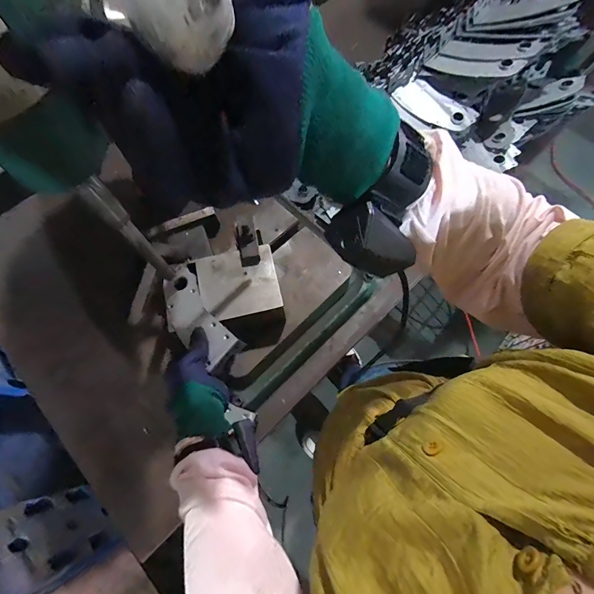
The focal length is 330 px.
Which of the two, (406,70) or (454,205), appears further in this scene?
(406,70)

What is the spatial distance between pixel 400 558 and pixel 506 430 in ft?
0.330

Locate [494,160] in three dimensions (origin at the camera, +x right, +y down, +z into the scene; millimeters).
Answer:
(410, -282, 684)

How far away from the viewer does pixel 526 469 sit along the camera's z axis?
0.624 ft

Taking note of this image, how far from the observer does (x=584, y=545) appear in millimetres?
151

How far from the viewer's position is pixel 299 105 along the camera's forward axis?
0.516ft

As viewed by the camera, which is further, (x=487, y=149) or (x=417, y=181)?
(x=487, y=149)

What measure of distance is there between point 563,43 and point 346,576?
1.080 meters

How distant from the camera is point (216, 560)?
12.51 inches

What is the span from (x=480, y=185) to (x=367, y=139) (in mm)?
113

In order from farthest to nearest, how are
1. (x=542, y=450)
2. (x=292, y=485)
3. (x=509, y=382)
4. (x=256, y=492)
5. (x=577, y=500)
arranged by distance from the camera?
(x=292, y=485) → (x=256, y=492) → (x=509, y=382) → (x=542, y=450) → (x=577, y=500)

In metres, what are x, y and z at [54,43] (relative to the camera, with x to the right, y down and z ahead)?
(-0.152, -0.159, 0.208)

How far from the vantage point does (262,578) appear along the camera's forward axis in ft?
1.036

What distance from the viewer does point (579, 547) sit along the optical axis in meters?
0.152

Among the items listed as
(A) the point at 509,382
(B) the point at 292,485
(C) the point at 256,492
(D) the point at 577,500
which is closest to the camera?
(D) the point at 577,500

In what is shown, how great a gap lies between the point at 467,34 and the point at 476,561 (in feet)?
2.854

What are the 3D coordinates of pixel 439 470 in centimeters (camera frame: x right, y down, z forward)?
(9.3, 11.2, 21.4)

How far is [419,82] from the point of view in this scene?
69.5cm

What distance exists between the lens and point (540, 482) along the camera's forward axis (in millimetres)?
182

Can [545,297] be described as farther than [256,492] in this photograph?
No

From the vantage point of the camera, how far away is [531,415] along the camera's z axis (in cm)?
20.6

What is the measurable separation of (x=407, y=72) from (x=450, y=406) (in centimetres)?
71.2

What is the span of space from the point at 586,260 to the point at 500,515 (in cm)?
17.2
